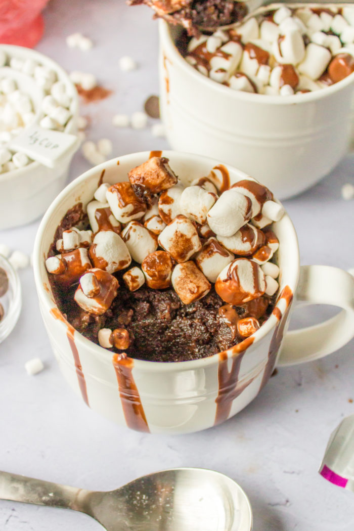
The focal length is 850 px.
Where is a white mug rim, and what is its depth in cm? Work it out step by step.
Position in the image: (103, 351)
Endpoints: (39, 226), (270, 328)
Span in the image = sqrt((270 - 39)**2 + (328 - 226)**2) = 253 px
Physical span ~ 9.5 cm
Depth = focal length * physical span / span in the image = 850 * 9.5 / 253 = 31.9 cm
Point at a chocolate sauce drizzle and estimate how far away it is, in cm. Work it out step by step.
Position in the image: (277, 335)
Endpoints: (260, 390), (288, 286)
Span in the image = sqrt((288 - 260)**2 + (390 - 286)**2) = 108 px
Physical span ~ 4.1 cm
Depth = focal length * physical span / span in the image = 850 * 4.1 / 108 = 32.3 cm
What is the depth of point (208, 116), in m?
0.406
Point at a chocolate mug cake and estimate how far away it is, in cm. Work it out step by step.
Position in the image: (168, 263)
Endpoints: (50, 282), (278, 246)
Span in the image = sqrt((278 - 50)**2 + (282 - 246)**2) = 231 px
Physical span ~ 9.3 cm
Depth = focal length * physical span / span in the image = 850 * 9.3 / 231 = 34.2 cm
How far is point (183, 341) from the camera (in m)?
0.339
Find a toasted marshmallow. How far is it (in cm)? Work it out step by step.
Position in the image: (240, 282)
Endpoints: (216, 293), (263, 272)
Span in the image = sqrt((263 - 216)**2 + (293 - 272)**2) = 51 px
Physical span ~ 2.0 cm
Depth = focal length * physical span / span in the image = 850 * 2.0 / 51 = 33.3 cm
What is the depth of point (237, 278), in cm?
33.0
